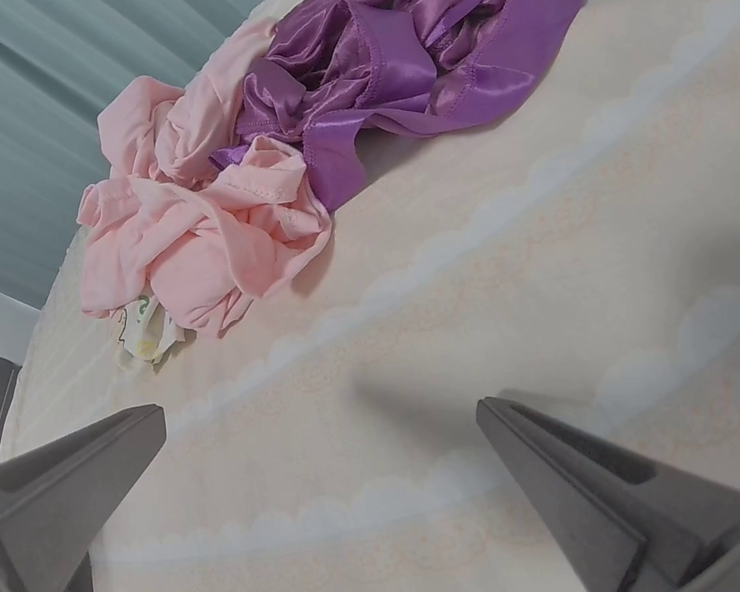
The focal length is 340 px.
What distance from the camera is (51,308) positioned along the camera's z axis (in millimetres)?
851

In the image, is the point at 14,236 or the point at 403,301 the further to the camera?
the point at 14,236

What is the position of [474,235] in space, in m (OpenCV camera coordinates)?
(0.042, -0.023, 0.135)

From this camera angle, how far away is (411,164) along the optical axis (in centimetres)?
16.8

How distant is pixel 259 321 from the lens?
193 mm

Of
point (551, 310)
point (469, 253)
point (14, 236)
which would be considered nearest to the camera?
point (551, 310)

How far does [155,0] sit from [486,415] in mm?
1562

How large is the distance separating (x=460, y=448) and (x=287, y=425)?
0.079m

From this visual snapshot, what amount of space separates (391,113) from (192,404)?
0.673 ft

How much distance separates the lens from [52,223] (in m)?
1.406

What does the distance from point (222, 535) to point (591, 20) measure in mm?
314

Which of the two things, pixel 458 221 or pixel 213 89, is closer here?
pixel 458 221

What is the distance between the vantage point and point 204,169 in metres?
0.203

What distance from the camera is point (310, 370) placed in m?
0.158

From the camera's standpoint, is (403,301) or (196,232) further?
(196,232)

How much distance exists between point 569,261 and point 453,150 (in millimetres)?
78

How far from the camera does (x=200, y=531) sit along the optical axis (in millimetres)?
154

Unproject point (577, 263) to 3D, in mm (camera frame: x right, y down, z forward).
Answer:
(69, -9, 108)

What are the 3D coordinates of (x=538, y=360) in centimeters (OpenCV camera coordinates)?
(5.3, 2.1, 10.6)

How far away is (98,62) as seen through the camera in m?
0.911

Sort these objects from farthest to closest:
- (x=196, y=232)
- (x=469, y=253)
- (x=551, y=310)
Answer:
(x=196, y=232)
(x=469, y=253)
(x=551, y=310)

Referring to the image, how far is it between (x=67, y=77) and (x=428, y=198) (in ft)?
5.549

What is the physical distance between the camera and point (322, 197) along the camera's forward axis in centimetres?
18.6
